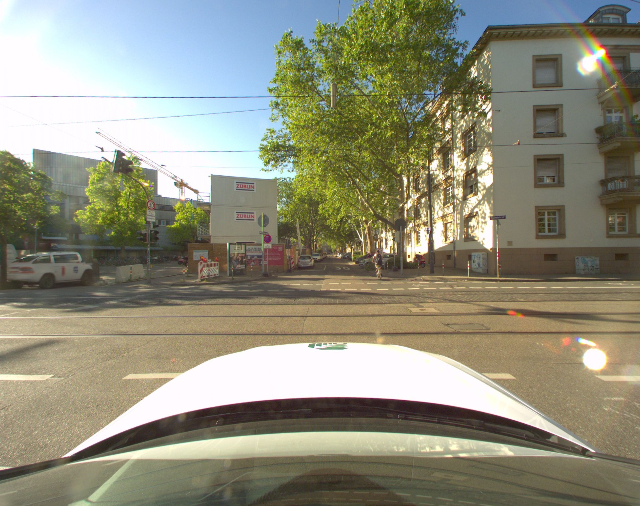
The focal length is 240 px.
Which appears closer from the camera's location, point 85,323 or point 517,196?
point 85,323

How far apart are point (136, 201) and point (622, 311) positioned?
149 feet

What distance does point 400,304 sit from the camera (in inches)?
288

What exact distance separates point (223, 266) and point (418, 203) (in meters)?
22.6

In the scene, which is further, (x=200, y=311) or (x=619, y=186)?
(x=619, y=186)

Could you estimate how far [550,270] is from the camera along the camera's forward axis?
15.0 meters

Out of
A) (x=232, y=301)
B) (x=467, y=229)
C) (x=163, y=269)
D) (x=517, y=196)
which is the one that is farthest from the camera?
(x=163, y=269)

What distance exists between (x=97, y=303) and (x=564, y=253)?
23.9 metres

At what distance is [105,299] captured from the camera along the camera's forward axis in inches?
352

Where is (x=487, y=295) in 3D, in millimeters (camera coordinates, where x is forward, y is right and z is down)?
(8601, 5855, 1554)

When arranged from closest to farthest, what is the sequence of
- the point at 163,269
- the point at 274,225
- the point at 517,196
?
the point at 517,196 < the point at 274,225 < the point at 163,269

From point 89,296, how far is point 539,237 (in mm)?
23812

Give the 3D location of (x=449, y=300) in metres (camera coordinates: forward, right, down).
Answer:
(7.85, 4.08, 1.58)

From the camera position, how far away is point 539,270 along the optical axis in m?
15.0

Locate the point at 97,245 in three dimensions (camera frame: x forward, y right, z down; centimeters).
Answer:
(4250, -4024, -108)

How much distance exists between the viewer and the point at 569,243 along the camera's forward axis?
49.2 ft

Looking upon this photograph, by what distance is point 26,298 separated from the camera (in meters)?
9.63

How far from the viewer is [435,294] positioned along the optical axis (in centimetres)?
915

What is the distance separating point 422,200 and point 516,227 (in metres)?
12.7

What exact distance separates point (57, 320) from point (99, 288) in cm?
887

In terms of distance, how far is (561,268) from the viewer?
14970 mm

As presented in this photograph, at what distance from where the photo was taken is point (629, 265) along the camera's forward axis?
14.9 m
